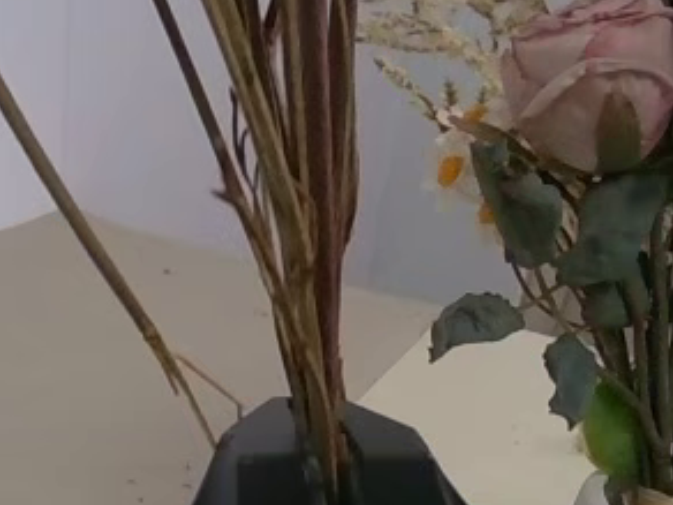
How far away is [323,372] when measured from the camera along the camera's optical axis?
3.12 inches

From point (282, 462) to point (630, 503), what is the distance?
0.631 feet

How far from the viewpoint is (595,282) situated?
9.14 inches

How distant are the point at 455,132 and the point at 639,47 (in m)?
0.05

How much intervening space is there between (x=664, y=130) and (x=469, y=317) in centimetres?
6.0

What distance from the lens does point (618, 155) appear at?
0.705 feet

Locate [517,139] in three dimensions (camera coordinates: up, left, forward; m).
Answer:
(0.026, -0.041, 0.222)

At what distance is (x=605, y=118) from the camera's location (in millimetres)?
210

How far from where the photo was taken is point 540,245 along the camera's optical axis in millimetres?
226

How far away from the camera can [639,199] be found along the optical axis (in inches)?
8.86

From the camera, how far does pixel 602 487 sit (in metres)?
0.23

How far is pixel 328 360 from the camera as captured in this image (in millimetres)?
80

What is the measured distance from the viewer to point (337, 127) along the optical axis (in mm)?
79

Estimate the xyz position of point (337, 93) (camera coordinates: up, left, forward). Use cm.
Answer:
(1.3, 0.0, 7.8)

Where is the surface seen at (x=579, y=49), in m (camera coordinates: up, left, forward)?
(0.042, -0.050, 0.205)
